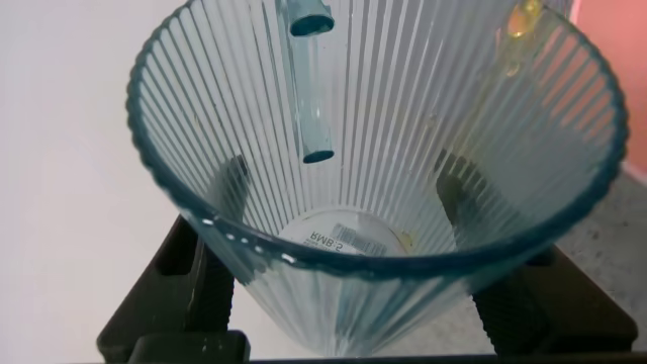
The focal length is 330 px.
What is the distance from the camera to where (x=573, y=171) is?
0.202 feet

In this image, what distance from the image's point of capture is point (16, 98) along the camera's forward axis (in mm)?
307

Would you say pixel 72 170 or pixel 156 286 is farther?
pixel 72 170

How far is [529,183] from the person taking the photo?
0.242 feet

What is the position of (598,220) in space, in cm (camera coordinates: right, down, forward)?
(16.4, 2.3, 18.8)

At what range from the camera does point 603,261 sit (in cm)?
18.7

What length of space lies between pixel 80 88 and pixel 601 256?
1.452 ft

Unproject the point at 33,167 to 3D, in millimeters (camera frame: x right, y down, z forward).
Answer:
(-284, -13, 324)

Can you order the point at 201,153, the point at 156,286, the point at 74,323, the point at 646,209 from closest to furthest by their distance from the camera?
the point at 156,286 → the point at 201,153 → the point at 646,209 → the point at 74,323

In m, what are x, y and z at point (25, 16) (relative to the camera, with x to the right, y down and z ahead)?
(-0.266, -0.150, 0.296)

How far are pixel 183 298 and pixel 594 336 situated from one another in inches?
3.15

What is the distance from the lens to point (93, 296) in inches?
14.58

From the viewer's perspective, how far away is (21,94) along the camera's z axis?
1.009 feet

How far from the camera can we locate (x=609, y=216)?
0.604ft

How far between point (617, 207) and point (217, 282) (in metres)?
0.216

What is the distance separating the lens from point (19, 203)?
330mm

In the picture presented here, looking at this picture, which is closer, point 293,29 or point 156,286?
point 156,286

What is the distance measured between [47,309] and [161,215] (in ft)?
0.529

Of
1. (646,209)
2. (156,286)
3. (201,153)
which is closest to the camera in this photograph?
(156,286)

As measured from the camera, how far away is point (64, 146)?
0.327 metres

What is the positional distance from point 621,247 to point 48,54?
469mm

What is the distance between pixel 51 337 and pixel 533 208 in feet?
1.624

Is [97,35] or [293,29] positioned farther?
[97,35]
